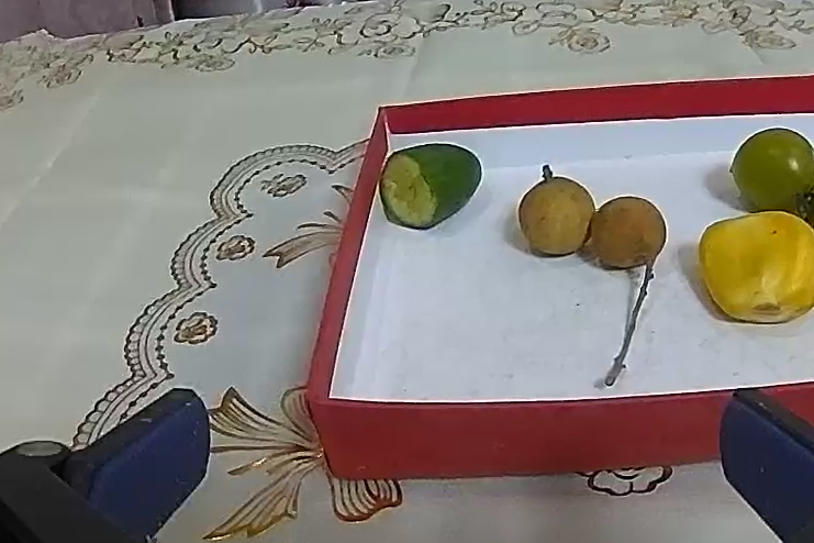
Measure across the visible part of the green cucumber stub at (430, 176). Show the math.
Real span ≈ 3.3 cm
Edge pixels: (430, 144), (430, 226)
Span in pixels = 226 − 144 = 82 px
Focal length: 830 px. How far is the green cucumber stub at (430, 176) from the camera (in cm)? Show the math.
Distance = focal length × real span ÷ span in pixels = 830 × 3.3 ÷ 82 = 33.4 cm
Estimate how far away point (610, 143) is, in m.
0.372
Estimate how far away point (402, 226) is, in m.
0.343
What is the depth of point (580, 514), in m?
0.218
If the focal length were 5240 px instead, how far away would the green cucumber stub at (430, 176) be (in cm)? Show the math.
Distance = focal length × real span ÷ span in pixels = 5240 × 3.3 ÷ 82 = 210.9 cm
